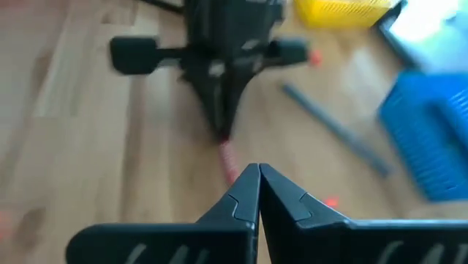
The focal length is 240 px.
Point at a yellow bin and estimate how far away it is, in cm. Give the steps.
Location: (322, 13)
Edges: (298, 13), (384, 13)
Apparent size = 384 - 298 = 86 px
Real size ≈ 14.2 cm
Depth = focal length · real size / apparent size = 240 · 14.2 / 86 = 39.6 cm
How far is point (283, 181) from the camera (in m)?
0.084
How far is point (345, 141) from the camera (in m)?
0.279
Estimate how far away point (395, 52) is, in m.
0.387
